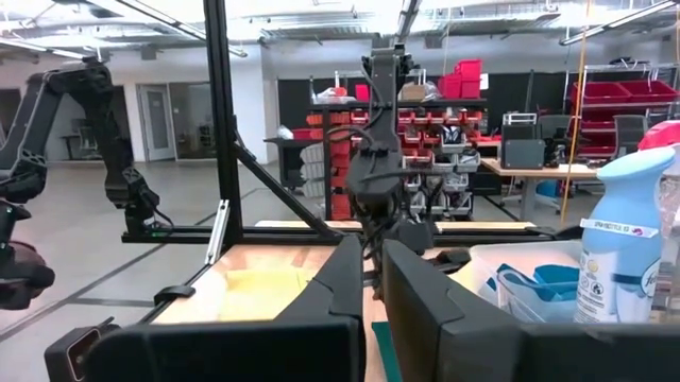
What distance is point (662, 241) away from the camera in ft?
1.029

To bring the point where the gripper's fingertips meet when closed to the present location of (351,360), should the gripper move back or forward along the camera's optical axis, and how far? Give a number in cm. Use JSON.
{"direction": "back", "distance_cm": 7.2}

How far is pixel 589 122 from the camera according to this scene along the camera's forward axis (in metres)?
4.176

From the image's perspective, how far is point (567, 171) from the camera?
6.893 feet

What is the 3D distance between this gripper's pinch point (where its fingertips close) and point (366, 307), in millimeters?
451

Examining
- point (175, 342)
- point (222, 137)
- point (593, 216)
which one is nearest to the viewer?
point (175, 342)

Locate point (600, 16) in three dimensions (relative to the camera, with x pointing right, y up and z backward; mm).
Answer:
(3386, 2326, -4460)

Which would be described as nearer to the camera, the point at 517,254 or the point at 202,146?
the point at 517,254

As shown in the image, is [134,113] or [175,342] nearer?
[175,342]

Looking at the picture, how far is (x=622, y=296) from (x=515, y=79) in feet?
16.883

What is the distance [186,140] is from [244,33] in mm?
1894

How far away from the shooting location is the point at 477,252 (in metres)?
0.544

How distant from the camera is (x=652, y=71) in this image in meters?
4.343

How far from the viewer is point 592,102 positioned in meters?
4.112

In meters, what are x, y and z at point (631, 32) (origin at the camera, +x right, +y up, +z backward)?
(3.933, 2.198, -4.634)

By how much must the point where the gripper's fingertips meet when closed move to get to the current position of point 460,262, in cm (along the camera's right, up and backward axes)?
(13.9, -6.8, -32.3)

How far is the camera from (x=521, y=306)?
34.3 centimetres

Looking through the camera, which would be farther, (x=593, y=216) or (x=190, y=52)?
(x=190, y=52)

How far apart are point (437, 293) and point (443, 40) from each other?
555.1cm

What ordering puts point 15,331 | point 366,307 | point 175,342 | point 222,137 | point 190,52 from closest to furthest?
1. point 175,342
2. point 366,307
3. point 222,137
4. point 15,331
5. point 190,52

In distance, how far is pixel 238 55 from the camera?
5288mm

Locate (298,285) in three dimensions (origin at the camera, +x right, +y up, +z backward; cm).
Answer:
(-6.8, -14.3, -53.6)

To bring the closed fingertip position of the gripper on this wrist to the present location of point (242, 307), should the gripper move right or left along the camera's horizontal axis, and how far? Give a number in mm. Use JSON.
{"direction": "left", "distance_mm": 150}

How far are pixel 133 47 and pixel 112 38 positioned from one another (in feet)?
0.920

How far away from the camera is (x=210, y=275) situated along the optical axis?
0.656 metres

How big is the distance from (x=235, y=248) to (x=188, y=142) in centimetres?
525.7

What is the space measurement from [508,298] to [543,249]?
0.235 metres
